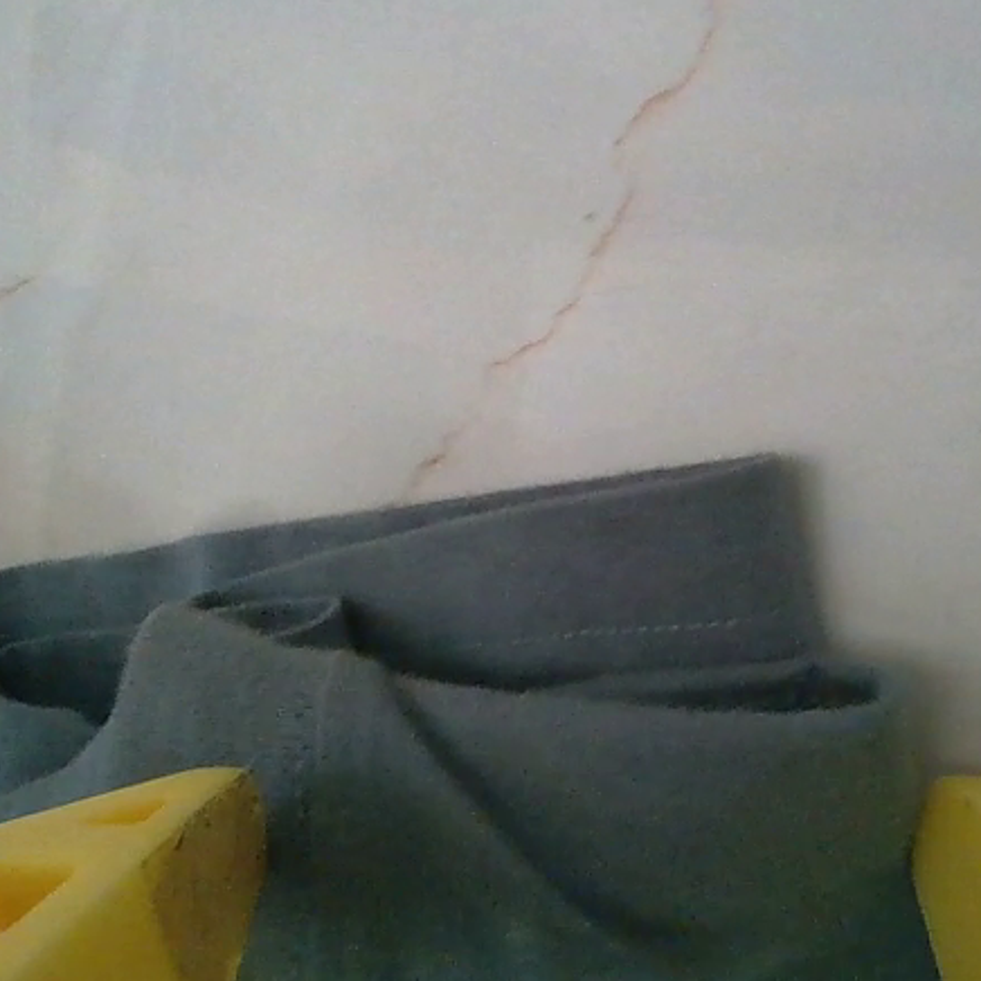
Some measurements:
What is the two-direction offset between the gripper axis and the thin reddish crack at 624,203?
The sideways and vertical offset from the gripper's axis to the thin reddish crack at 624,203 is 4 millimeters to the right and 56 millimeters up.
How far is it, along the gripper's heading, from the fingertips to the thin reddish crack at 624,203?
Along the gripper's pointing direction, the thin reddish crack at 624,203 lies ahead of the fingertips by 46 millimeters.
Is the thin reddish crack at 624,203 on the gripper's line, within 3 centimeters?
no
